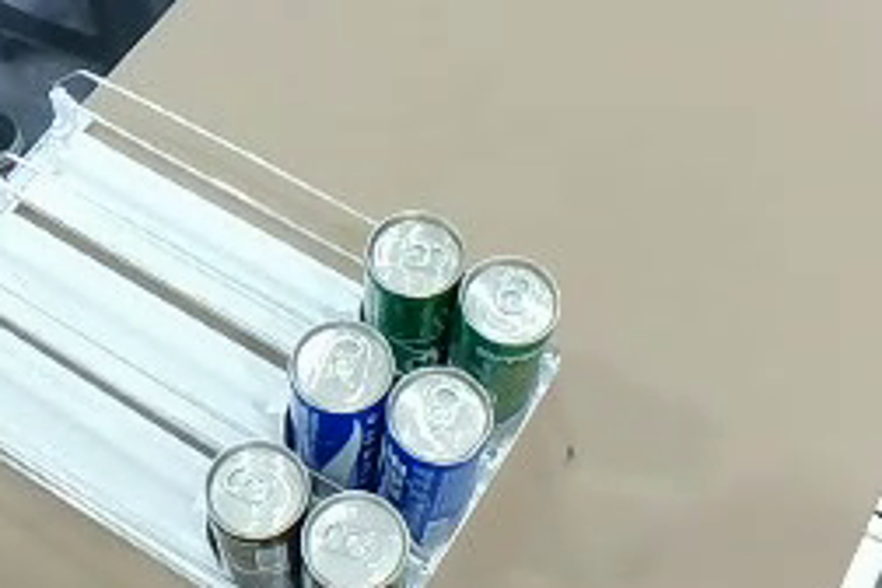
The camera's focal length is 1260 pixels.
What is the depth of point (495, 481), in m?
0.741
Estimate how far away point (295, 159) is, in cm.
83.5
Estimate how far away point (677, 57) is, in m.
0.871
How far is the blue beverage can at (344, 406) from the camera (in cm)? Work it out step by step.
Real size ≈ 4.4 cm
Edge pixels: (292, 406), (383, 406)
Size in the image = 383 - 292 = 91 px
Distance from the camera = focal length · real size / size in the image = 1260 · 4.4 / 91 = 60.9 cm
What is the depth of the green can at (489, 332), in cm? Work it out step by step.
Real size ≈ 4.4 cm
Edge pixels: (460, 323), (543, 351)
Size in the image = √((543 - 460)² + (351 - 323)²) = 88 px
Distance from the camera = focal length · real size / size in the image = 1260 · 4.4 / 88 = 63.0 cm
